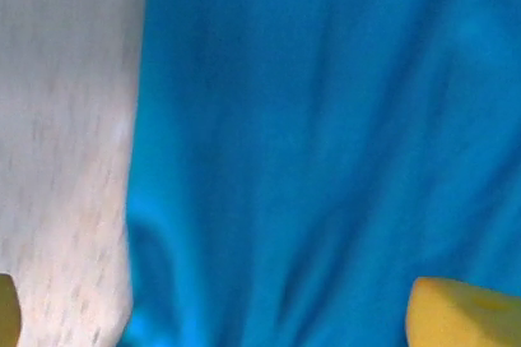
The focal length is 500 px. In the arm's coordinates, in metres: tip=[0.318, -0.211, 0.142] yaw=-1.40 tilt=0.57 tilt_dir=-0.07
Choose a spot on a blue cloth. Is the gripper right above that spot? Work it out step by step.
Blue cloth: at (366, 119)
Spot straight below the gripper: (167, 219)
Gap right in the image: about 0.096 m
Gap up in the image: about 0.047 m
Image right, in the arm's axes = (cos(yaw), sin(yaw)) = (cos(-1.40), sin(-1.40)) = (0.170, -0.985)
Image up, in the arm's axes = (-sin(yaw), cos(yaw)) = (0.985, 0.170)
Move = gap right * image right + gap up * image up = 0.096 * (0.170, -0.985) + 0.047 * (0.985, 0.170) = (0.063, -0.087) m
Goal = tip + move = (0.318, -0.211) + (0.063, -0.087) = (0.381, -0.298) m
Distance to move = sqrt(0.063^2 + (-0.087)^2) = 0.107 m
Lined up (within 0.02 m)? 0.107 >= 0.02, so no
